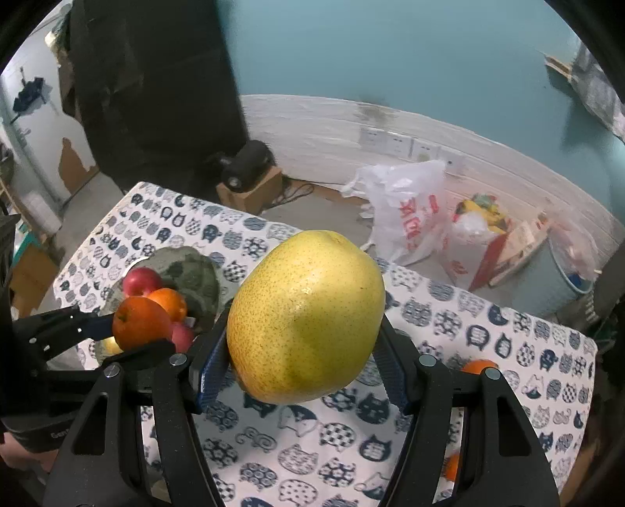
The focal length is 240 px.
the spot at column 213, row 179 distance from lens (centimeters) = 89.4
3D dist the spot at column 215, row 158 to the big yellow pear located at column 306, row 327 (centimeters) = 93.5
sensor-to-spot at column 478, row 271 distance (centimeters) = 53.7
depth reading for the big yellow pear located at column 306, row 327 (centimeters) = 7.0
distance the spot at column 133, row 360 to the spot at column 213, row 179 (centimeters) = 89.9
